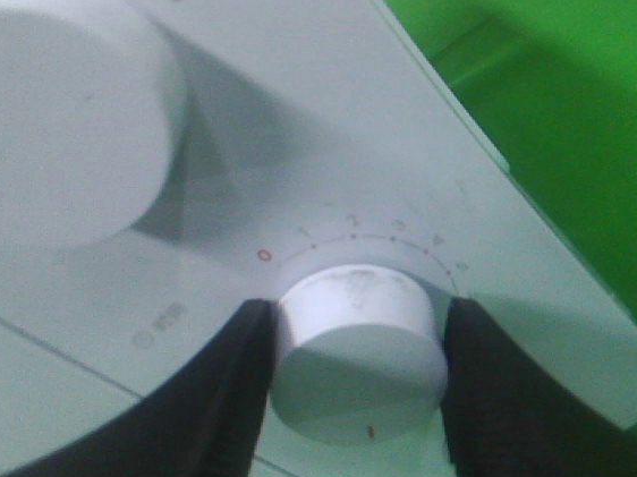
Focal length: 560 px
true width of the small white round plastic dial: 31 mm.
